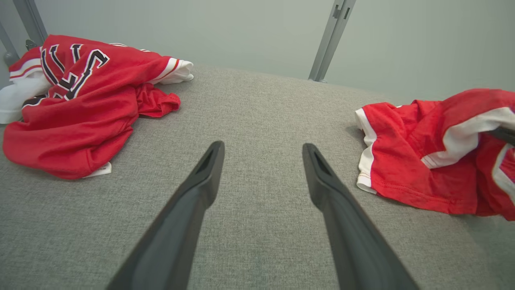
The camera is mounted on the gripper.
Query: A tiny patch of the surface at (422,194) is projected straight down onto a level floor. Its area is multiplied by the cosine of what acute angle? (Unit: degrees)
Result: 42
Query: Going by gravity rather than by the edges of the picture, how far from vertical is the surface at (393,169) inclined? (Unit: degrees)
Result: 64
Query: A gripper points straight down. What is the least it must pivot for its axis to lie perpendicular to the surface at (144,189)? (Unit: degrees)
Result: 0
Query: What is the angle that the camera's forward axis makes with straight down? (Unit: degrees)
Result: 42
